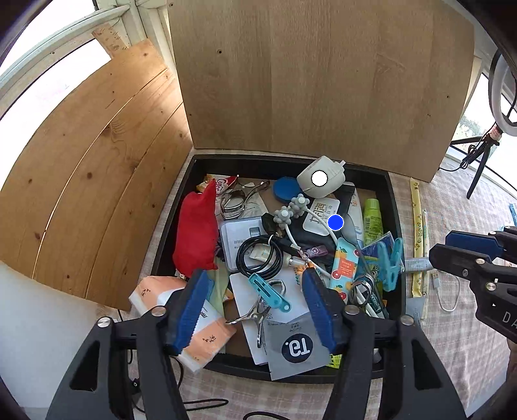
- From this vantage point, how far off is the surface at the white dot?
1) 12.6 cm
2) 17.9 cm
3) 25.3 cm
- 3
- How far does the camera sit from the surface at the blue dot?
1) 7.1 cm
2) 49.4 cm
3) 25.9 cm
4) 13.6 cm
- 3
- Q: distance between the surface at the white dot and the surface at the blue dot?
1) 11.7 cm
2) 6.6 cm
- 2
